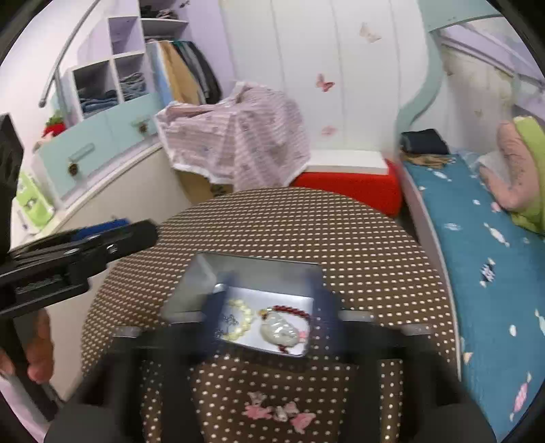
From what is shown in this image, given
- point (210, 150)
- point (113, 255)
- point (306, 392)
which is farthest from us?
point (210, 150)

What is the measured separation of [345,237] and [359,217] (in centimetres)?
5.7

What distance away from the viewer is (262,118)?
3.024ft

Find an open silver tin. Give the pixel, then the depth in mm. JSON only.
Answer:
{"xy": [252, 269], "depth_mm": 233}

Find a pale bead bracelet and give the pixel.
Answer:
[238,319]

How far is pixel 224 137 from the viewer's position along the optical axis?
2.644ft

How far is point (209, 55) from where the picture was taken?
110.2 cm

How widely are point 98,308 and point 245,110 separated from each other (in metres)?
0.87

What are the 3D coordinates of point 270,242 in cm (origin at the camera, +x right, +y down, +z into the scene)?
(0.3, 2.5, 33.6)

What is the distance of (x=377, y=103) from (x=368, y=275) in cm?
139.3

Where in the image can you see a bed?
(477, 256)

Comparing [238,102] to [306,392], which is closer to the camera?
[306,392]

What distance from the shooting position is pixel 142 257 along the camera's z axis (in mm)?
360

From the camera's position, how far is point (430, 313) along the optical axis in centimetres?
18.4

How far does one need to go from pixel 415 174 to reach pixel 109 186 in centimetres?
152.9

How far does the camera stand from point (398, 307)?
8.13 inches

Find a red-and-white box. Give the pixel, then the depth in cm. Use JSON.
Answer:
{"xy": [347, 177], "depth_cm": 119.4}

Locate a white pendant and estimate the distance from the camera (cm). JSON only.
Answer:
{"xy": [283, 327], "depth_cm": 20.6}

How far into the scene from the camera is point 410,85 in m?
0.93

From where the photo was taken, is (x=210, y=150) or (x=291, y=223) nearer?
(x=291, y=223)

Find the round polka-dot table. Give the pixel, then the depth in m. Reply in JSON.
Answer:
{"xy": [341, 232], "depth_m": 0.325}

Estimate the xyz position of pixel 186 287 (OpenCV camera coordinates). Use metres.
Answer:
(-0.090, 0.067, 0.213)

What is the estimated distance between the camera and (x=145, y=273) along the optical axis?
0.33m
